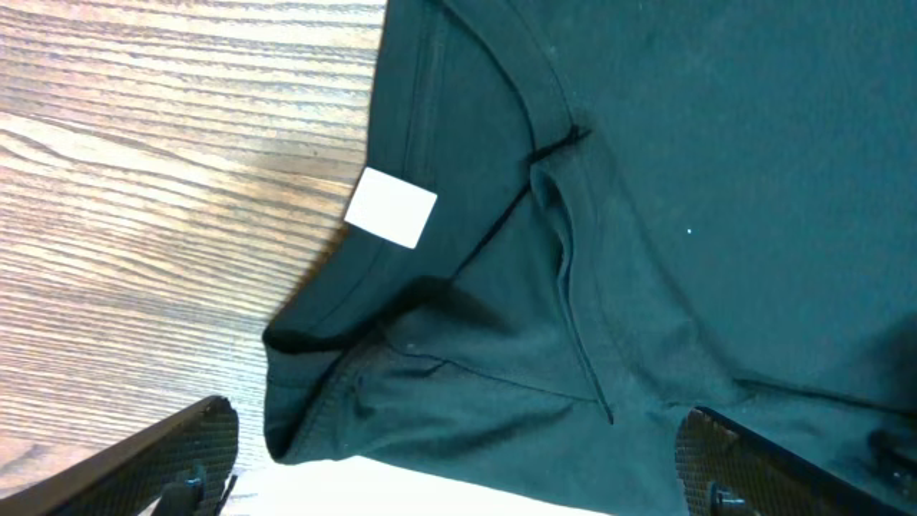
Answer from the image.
Prompt: Say how far the tool tip is from the white label located at (x=390, y=208).
Response: Looks like 13.8 cm.

Prompt: How far should I advance the hand so its fingertips are level with the black fabric located at (x=656, y=270)?
Response: I'd say 14.1 cm.

Prompt: How much do the fingers need to go left or right to get in line with the black fabric located at (x=656, y=270)?
Response: My estimate is 10.1 cm right.

